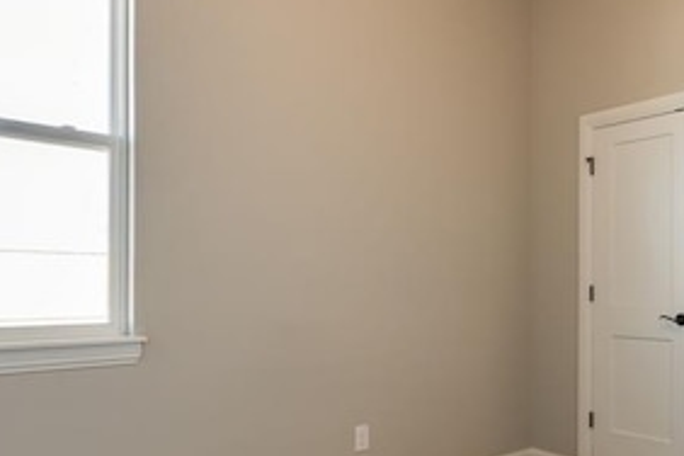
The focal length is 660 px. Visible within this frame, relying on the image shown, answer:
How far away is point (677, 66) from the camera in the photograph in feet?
10.7

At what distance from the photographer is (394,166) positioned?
135 inches

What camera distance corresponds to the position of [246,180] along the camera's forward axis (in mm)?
2933

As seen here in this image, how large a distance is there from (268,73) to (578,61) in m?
1.89

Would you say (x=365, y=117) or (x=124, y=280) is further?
(x=365, y=117)

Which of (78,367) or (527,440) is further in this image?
(527,440)

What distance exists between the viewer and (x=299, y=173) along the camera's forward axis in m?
3.09

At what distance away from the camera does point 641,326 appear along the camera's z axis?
132 inches

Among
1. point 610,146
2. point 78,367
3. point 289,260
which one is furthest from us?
point 610,146

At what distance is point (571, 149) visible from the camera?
380 centimetres

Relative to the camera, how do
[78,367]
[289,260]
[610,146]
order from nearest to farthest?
[78,367] < [289,260] < [610,146]

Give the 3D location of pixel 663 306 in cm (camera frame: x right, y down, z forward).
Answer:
(171, 41, 325)

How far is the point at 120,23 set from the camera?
274 centimetres

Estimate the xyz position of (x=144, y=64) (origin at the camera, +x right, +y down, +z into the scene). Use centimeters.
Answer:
(-71, -60, 272)

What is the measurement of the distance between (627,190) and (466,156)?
3.01ft

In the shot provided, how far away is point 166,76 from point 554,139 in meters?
2.26

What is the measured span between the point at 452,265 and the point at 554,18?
1.67m

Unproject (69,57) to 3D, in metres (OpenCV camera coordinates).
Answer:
(-0.94, -0.60, 2.67)

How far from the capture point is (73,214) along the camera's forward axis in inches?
103

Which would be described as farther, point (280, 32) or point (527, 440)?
point (527, 440)

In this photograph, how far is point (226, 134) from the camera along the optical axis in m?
2.89

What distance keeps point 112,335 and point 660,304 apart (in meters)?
2.60

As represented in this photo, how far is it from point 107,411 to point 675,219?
9.03 ft
